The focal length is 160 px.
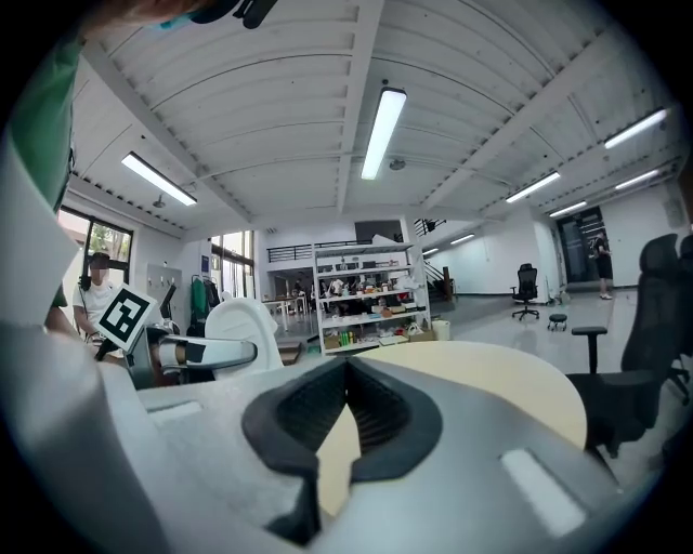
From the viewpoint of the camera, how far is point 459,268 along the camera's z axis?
5301 millimetres

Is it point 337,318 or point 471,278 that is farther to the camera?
point 471,278

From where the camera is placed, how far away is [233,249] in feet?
16.003

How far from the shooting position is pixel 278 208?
9.902ft

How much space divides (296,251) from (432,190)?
13.986ft

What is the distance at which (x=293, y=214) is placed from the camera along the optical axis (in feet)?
10.474

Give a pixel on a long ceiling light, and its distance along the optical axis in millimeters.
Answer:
(382, 130), 1169 millimeters

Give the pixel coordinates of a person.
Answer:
(93, 287)

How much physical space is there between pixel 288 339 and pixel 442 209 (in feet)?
15.297

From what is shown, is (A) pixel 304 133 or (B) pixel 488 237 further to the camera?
(B) pixel 488 237

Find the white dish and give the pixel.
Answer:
[244, 324]

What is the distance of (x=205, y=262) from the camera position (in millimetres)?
3710

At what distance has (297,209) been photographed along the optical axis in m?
3.194

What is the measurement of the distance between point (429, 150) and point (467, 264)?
15.443ft

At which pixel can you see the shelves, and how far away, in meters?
(363, 291), 2.806 meters

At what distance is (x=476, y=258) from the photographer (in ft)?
15.536

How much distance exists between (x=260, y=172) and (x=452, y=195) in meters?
3.718

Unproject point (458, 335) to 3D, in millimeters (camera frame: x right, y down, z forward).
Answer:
(2120, 1133, 2670)

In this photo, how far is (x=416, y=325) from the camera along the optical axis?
8.600 feet

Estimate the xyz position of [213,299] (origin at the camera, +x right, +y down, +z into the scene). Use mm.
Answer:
(-3416, 569, 3452)

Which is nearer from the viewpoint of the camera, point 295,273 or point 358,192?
point 358,192
